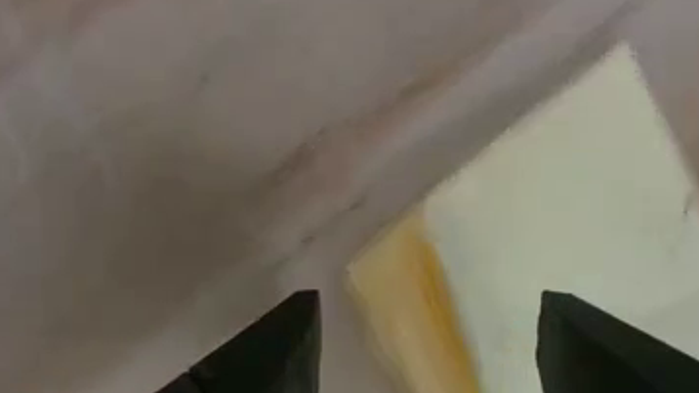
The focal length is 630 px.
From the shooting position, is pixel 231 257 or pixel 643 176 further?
pixel 643 176

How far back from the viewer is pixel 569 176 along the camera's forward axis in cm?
12.7

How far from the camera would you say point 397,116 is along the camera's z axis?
11.6cm

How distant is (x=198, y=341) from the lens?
10.6 cm

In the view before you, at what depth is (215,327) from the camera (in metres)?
0.106

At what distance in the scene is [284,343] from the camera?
0.275 feet

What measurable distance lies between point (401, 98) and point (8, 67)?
0.063m

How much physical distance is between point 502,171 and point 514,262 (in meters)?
0.018

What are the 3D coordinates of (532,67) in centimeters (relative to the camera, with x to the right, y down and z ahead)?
(3.6, -2.5, 12.5)

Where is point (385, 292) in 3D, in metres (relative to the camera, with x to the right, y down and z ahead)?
(0.007, 0.017, 0.116)

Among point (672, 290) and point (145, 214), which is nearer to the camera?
point (145, 214)

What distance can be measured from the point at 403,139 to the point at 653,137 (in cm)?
5.8

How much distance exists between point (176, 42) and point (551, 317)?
0.074m

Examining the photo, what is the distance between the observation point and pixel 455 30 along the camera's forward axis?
0.120 m

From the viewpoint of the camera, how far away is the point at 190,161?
0.105m

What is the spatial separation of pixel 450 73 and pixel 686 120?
0.059 meters

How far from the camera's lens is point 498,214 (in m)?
0.122

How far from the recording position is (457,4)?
12.0 cm

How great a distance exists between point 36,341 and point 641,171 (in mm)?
119

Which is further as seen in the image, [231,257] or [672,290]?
[672,290]

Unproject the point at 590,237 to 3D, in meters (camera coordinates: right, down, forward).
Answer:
(0.050, 0.008, 0.129)
